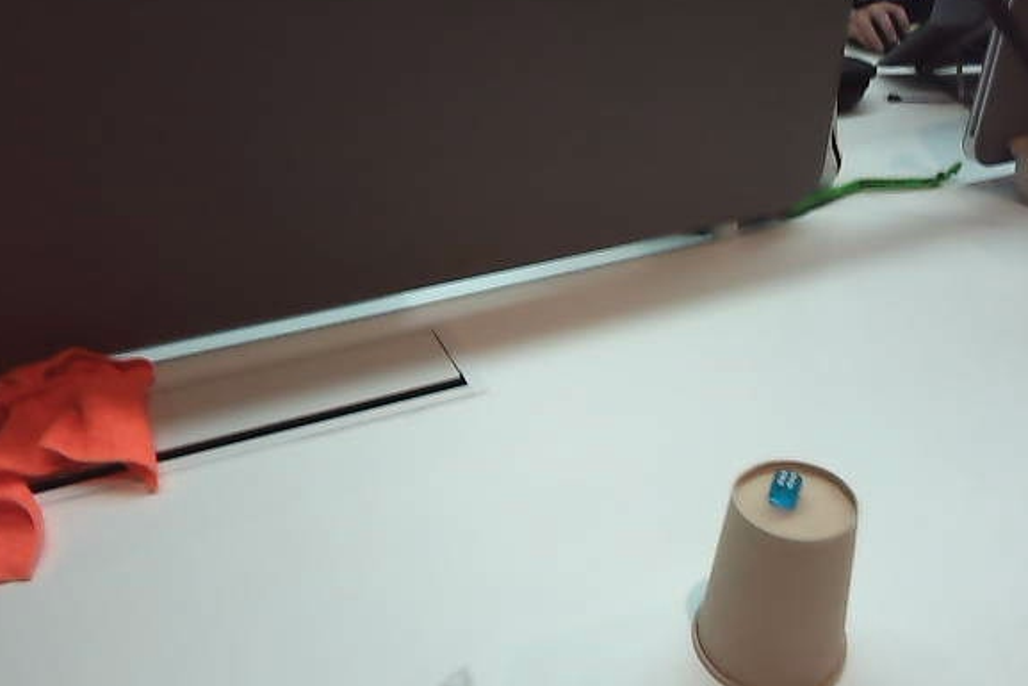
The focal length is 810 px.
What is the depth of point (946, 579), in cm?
42.7
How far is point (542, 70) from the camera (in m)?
0.611
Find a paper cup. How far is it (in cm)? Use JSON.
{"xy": [768, 631], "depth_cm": 35.3}
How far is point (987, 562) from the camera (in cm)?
43.6
